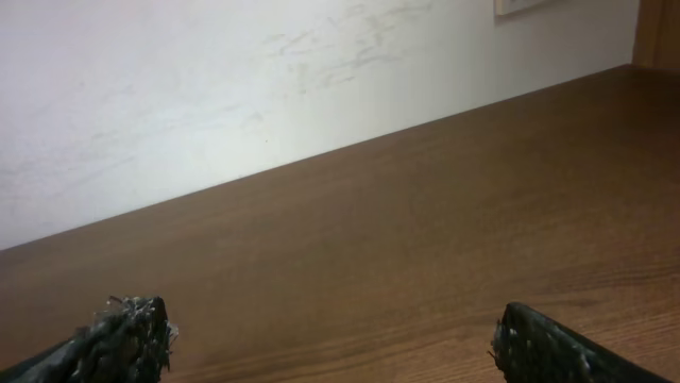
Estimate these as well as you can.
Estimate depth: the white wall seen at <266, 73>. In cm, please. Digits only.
55.7

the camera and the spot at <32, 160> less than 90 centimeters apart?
yes

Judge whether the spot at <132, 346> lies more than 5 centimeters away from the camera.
yes

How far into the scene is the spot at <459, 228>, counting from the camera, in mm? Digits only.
365

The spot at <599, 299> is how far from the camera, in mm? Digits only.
255

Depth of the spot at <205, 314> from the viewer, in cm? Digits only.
35.9

